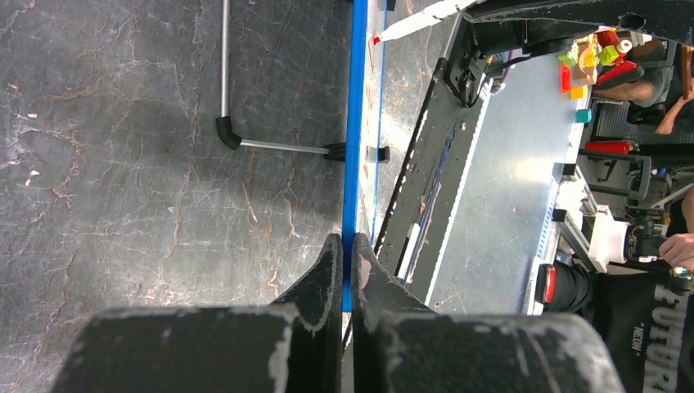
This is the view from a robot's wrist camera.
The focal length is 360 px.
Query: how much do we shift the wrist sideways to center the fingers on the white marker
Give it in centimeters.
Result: 5.1 cm right to line up with the white marker.
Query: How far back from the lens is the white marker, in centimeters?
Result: Approximately 19.4 cm.
